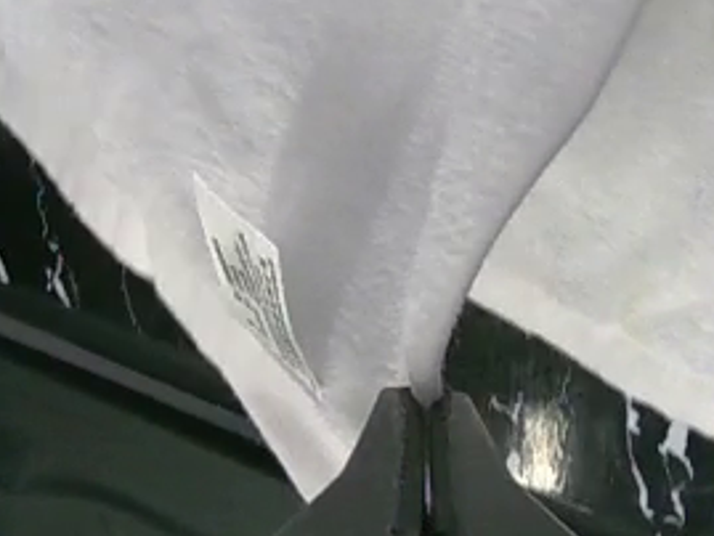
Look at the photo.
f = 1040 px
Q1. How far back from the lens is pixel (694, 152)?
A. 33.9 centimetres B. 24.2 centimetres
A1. B

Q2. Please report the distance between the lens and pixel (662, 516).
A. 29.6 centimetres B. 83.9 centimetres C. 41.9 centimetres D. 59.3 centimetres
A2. A

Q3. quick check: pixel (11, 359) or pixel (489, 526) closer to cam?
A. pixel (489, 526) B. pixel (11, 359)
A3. A

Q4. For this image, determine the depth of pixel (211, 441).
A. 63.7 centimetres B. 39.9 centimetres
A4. B

